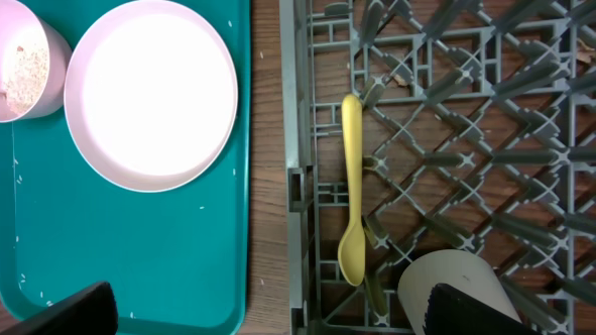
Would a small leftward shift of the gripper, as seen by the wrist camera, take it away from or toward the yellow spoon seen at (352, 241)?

away from

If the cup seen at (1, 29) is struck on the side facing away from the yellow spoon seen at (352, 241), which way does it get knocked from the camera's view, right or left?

right

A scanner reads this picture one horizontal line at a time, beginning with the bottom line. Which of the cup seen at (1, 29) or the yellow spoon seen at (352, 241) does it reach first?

the yellow spoon

